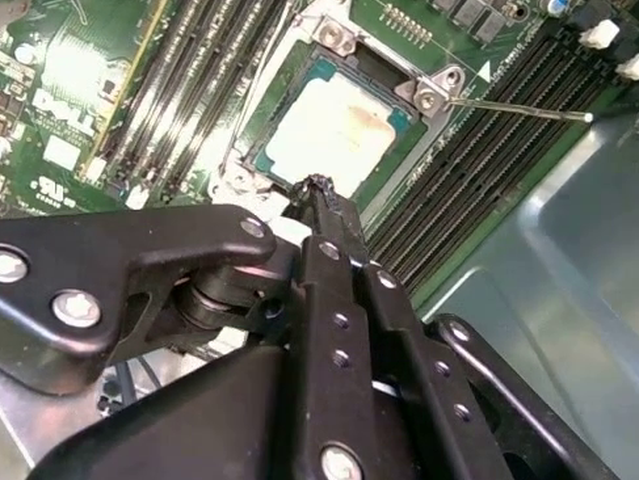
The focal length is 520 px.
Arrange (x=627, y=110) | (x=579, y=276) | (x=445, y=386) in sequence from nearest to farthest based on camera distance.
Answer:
(x=445, y=386), (x=579, y=276), (x=627, y=110)

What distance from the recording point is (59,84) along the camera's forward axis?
0.206 metres

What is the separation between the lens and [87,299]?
2.84 inches

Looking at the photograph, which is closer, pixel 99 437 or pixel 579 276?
pixel 99 437

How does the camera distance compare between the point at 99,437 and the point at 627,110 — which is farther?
the point at 627,110

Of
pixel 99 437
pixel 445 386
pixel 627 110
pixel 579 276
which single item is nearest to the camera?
pixel 99 437

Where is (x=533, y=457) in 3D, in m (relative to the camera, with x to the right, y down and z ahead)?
(0.043, 0.044, 0.106)

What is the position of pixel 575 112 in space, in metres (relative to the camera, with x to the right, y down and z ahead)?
(0.105, -0.053, 0.222)

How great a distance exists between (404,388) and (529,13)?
16.9cm

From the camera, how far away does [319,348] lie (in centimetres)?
8.5

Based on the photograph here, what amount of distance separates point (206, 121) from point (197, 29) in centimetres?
3.6

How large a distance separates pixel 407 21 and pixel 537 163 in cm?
8.5

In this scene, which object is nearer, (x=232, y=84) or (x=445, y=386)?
(x=445, y=386)

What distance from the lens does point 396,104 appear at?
21.5 cm

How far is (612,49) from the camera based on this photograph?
0.196m

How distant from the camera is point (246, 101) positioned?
21.3 cm

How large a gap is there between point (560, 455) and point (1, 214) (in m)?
0.242

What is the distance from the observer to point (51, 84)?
20.6 cm

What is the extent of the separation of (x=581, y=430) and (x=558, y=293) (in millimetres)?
55

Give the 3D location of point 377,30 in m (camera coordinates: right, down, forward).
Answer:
(0.022, -0.081, 0.204)

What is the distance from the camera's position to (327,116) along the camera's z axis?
211mm

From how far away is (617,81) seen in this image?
206 millimetres

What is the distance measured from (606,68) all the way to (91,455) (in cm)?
21.6
